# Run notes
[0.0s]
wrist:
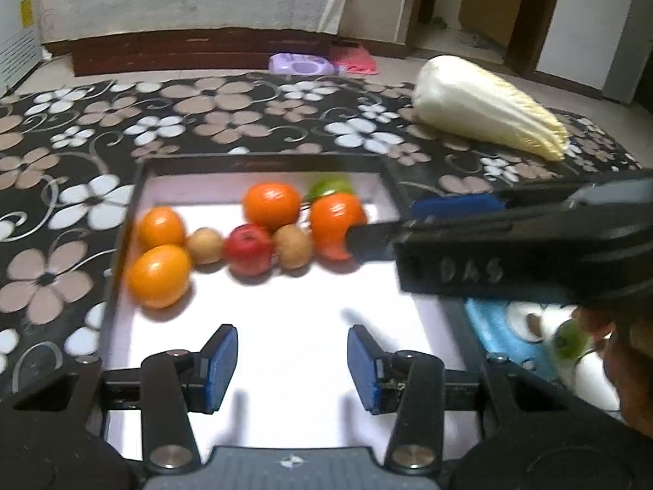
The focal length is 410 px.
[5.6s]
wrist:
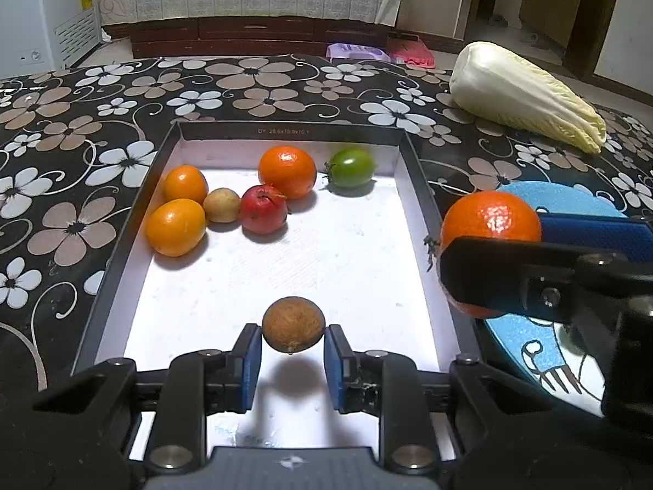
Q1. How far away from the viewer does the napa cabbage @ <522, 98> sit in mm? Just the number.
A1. 366

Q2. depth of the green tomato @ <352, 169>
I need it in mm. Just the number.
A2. 286

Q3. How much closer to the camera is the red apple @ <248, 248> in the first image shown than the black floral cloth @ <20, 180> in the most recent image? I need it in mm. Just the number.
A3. 69

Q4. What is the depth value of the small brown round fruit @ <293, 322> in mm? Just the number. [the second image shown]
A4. 149

